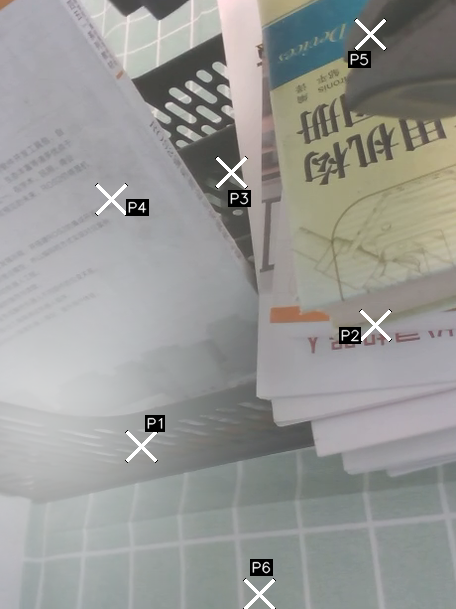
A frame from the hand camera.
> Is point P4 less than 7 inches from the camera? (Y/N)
N
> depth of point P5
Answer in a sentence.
I'd estimate 4 inches.
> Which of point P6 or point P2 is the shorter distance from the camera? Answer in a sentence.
The nearer one is point P2.
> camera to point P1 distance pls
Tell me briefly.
Around 15 inches.
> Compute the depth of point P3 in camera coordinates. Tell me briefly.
Approximately 16 inches.
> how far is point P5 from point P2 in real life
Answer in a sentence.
The distance is about 6 inches.
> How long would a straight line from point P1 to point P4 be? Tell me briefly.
~7 inches
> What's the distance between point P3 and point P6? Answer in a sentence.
That's roughly 10 inches.
